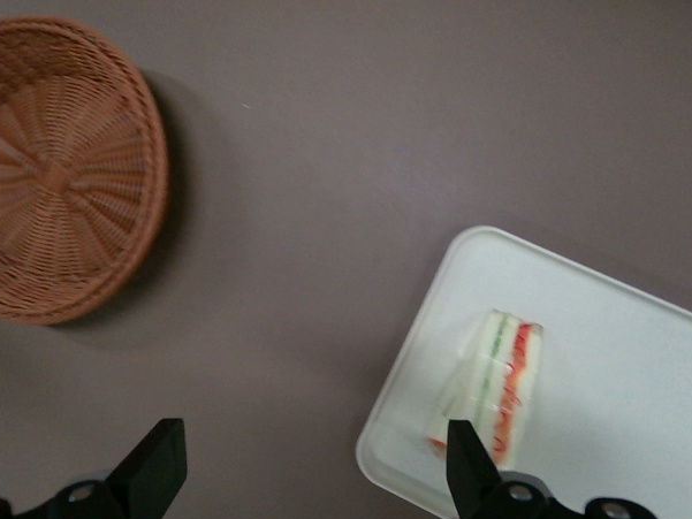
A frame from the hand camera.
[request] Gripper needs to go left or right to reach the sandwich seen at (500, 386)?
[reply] right
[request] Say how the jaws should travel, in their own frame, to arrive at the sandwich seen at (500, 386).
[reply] right 13.2 cm, then down 6.4 cm, then forward 18.9 cm
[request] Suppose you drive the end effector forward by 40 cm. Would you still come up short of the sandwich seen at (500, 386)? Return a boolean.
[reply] false
